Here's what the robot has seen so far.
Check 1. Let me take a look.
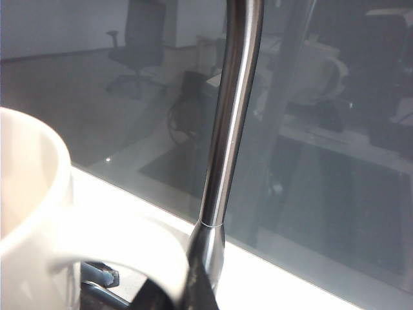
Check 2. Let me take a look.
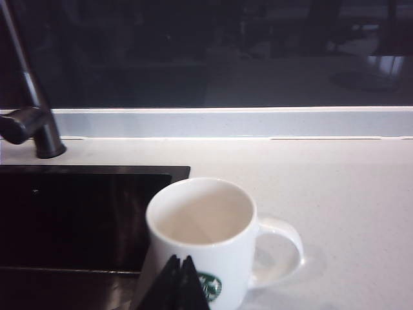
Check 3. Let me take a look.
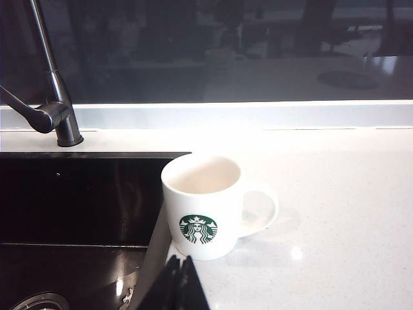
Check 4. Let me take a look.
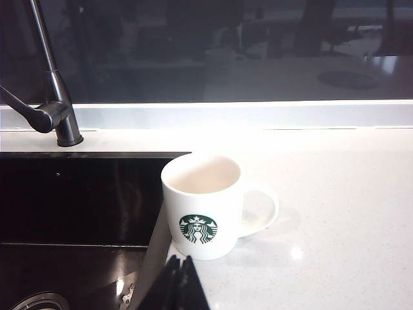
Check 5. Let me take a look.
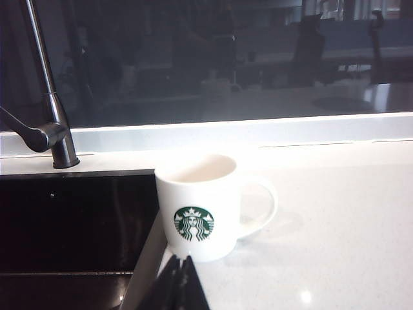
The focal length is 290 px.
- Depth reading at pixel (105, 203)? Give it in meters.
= 0.519
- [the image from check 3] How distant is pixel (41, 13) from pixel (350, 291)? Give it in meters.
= 0.593
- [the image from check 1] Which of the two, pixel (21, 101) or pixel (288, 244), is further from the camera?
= pixel (21, 101)
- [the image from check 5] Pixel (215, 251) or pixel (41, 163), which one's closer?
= pixel (215, 251)
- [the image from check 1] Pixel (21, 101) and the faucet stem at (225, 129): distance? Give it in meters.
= 0.391
